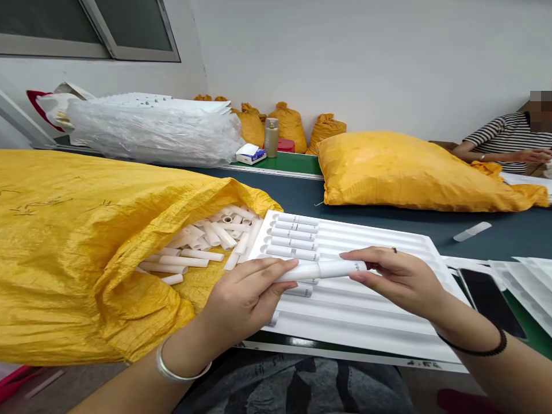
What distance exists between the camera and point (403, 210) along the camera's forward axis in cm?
63.0

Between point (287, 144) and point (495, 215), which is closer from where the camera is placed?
point (495, 215)

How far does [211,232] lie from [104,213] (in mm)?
194

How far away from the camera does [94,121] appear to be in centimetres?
60.8

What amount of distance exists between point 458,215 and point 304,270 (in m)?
0.772

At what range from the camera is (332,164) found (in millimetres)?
625

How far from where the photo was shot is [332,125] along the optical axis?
2.005 metres

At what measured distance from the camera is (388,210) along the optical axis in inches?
24.86

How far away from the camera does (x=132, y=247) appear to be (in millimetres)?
295

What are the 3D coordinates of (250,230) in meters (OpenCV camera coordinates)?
(-0.062, 0.078, 0.451)

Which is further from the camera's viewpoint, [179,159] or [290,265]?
[179,159]

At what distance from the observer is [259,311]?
176 mm

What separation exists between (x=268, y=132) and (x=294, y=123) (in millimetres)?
1426

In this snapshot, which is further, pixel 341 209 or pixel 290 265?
pixel 341 209

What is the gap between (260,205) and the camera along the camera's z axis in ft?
1.553

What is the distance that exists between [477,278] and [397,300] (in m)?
0.446

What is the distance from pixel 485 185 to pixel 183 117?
1.001m

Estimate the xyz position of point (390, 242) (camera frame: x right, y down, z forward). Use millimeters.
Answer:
(285, 116, 426)

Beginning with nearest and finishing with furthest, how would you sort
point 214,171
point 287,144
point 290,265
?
point 290,265 < point 214,171 < point 287,144

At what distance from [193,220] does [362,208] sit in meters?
0.545

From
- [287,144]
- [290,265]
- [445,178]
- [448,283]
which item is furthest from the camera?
[287,144]

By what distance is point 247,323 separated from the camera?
17.0cm

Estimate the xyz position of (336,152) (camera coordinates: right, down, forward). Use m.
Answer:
(0.219, -0.260, 0.639)
